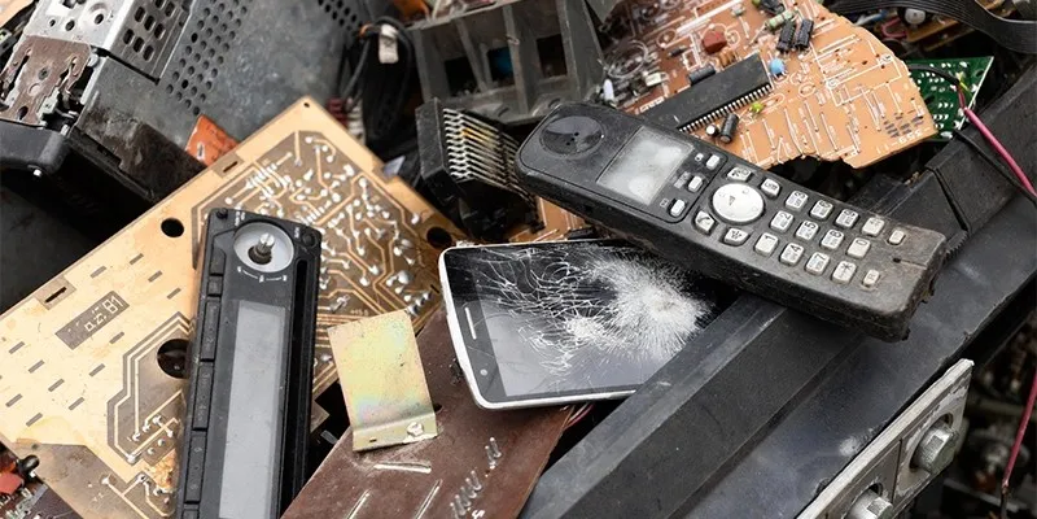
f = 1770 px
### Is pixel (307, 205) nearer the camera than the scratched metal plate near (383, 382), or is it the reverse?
The scratched metal plate near (383, 382)

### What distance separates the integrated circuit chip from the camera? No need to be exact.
752 mm

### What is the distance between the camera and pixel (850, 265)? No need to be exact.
636 mm

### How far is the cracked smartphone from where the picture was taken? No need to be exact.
670 mm

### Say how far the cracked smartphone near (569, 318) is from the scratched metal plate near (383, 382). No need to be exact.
74 mm

